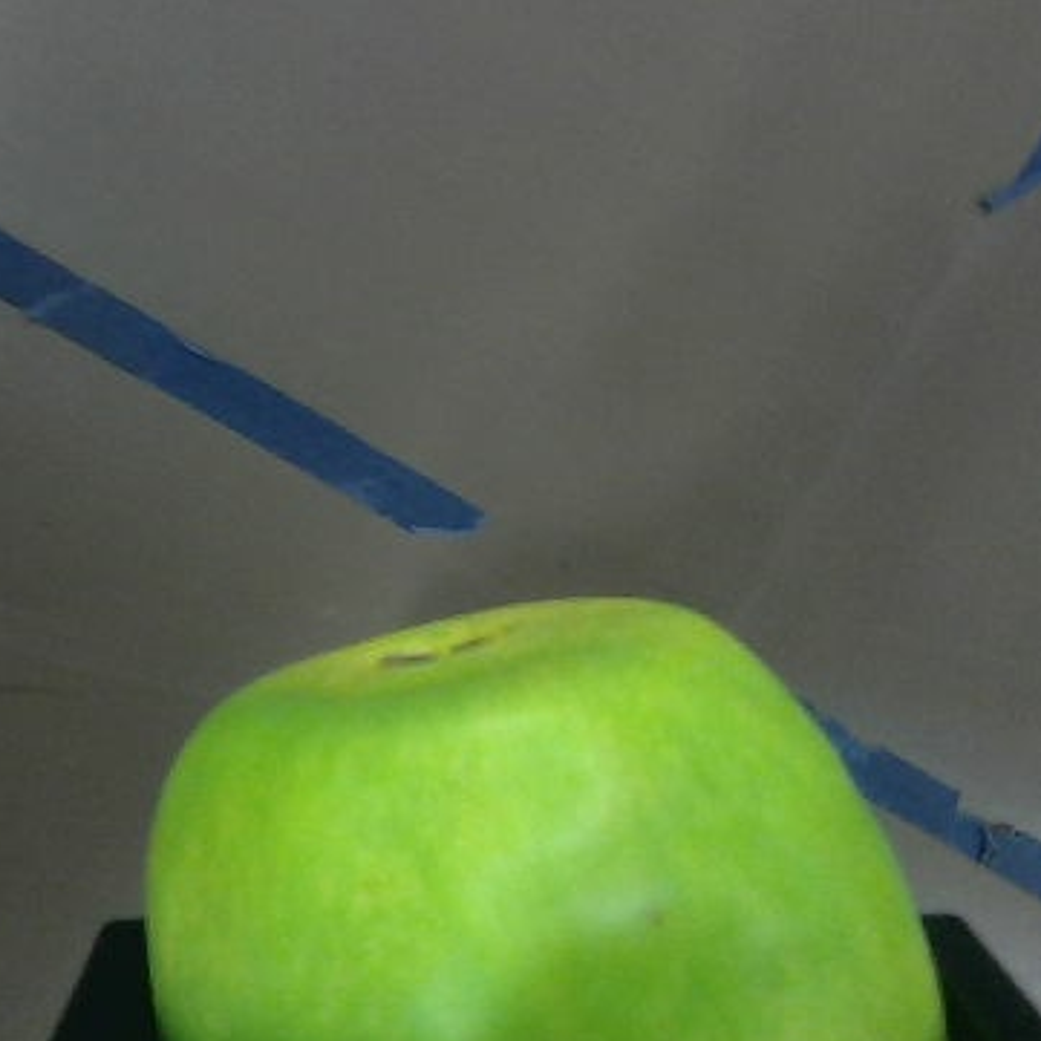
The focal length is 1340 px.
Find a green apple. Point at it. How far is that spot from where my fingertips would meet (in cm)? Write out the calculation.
Where the fingertips would meet: at (526, 960), depth ≈ 16.0 cm
Green apple: at (520, 886), depth ≈ 12.6 cm
Ahead = object depth − fingertip depth = 12.6 − 16.0 = -3.4 cm
Right of the fingertips ≈ -0.3 cm
Down from the fingertips ≈ -1.9 cm
Total distance = √(ahead² + right² + down²) = √((-3.4)² + (-0.3)² + (-1.9)²) = 3.9 cm
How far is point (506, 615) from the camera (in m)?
0.193
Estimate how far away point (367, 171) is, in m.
0.227
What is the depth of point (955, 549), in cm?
25.0
